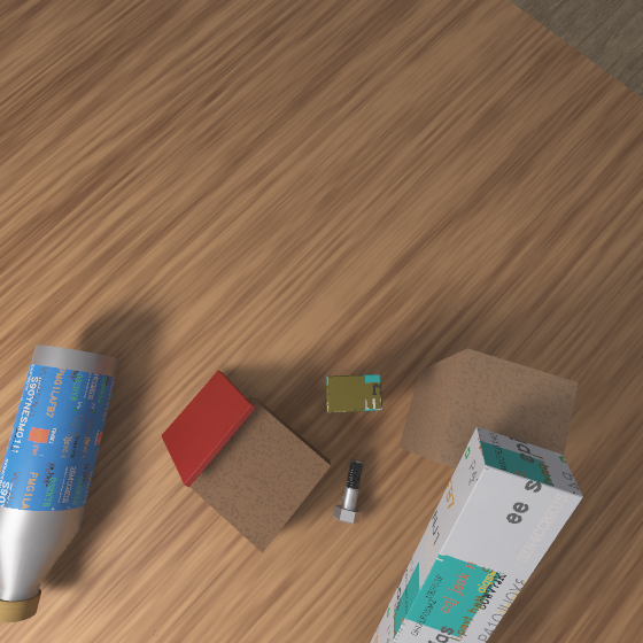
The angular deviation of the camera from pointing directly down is 12 degrees.
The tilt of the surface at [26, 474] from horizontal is 4 degrees.
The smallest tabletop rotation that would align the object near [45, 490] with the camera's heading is 9 degrees.
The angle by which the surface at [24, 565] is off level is 38 degrees.
